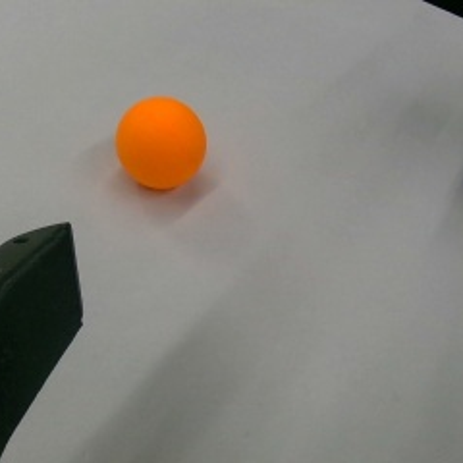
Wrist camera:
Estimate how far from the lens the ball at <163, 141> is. 17.4 centimetres.
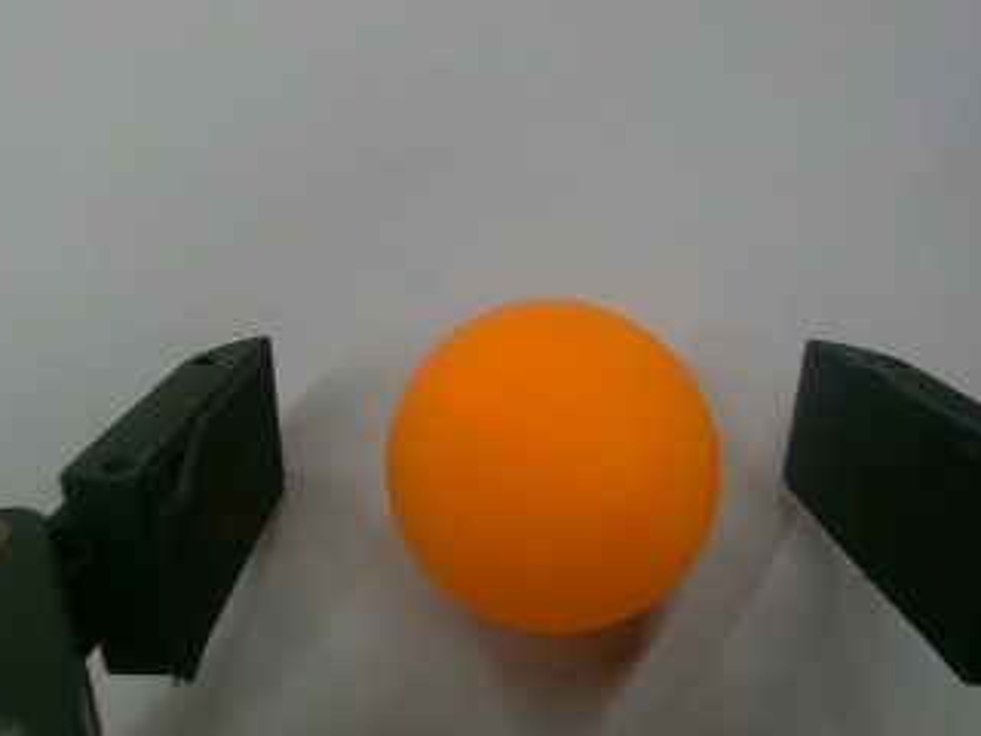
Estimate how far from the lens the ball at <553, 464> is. 6.8 centimetres.
